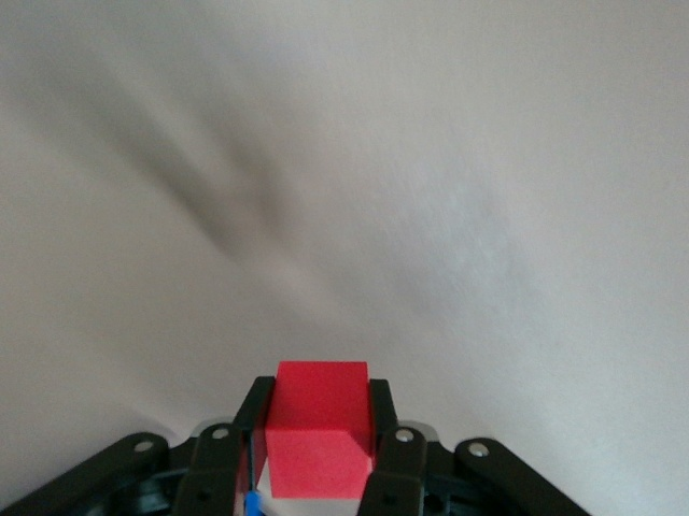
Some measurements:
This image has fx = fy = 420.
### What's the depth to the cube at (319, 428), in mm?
About 128 mm

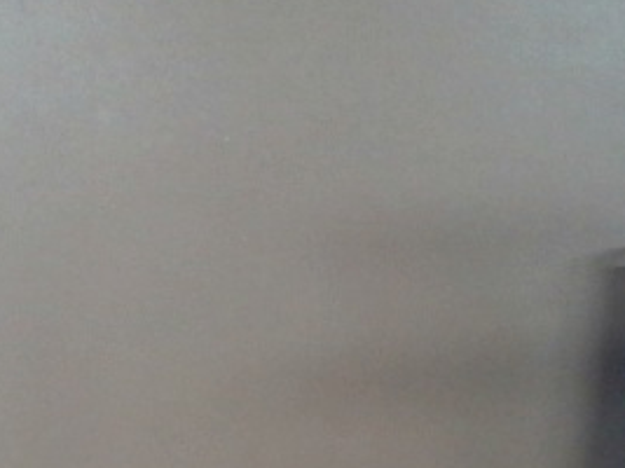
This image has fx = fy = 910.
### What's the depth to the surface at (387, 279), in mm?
About 650 mm

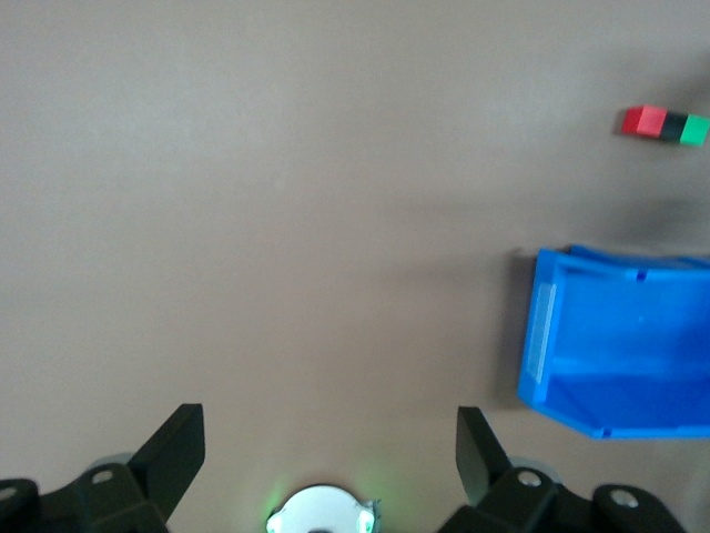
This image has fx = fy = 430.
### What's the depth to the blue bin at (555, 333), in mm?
About 626 mm

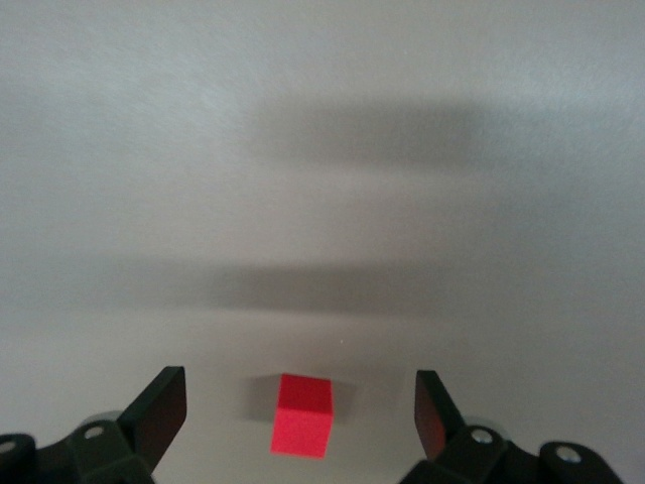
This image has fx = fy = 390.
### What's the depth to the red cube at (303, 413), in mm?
About 237 mm

